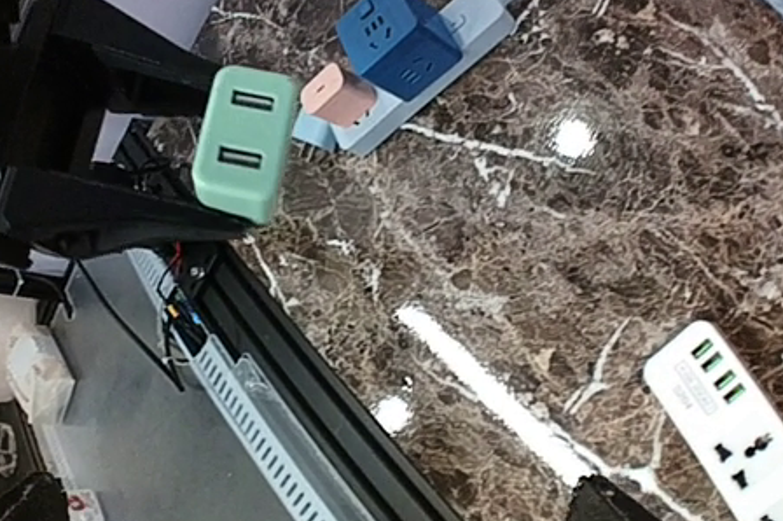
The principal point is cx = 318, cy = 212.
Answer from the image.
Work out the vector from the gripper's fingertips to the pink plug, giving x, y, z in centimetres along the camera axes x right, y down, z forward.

1.4, -14.0, 35.6

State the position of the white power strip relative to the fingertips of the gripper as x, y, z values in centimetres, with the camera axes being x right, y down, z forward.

22.2, 6.8, 14.9

